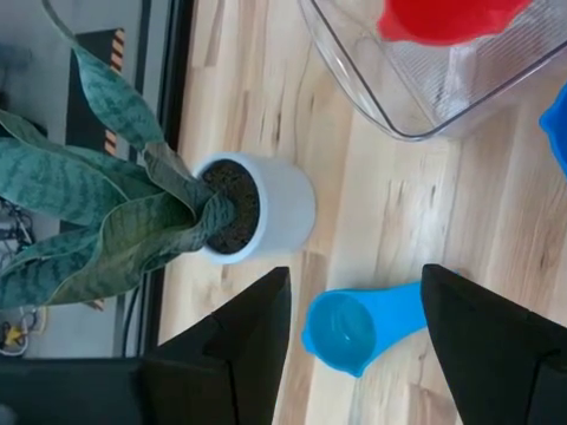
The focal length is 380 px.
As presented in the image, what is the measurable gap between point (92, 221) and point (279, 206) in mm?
134

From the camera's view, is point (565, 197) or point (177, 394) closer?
point (177, 394)

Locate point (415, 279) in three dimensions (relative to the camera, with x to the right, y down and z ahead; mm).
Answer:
(108, 54, 302)

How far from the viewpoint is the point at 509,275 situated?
10.27 inches

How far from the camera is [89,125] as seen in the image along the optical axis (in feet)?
7.282

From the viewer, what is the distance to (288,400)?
1.249ft

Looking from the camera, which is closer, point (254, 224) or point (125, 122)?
point (125, 122)

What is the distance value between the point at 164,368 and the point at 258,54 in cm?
39.8

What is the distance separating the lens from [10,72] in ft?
9.167

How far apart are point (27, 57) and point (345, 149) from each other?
302.5 centimetres

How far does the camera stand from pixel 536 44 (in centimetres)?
24.9

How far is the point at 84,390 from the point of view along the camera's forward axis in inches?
1.48

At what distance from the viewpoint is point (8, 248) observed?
2649 mm

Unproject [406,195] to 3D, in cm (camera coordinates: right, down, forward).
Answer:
(10.2, -1.4, 30.6)

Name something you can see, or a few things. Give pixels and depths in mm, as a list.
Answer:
- light blue cup (344, 333): 326 mm

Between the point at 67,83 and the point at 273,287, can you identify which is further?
the point at 67,83

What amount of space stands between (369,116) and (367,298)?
0.504 feet

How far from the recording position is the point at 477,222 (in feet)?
0.897
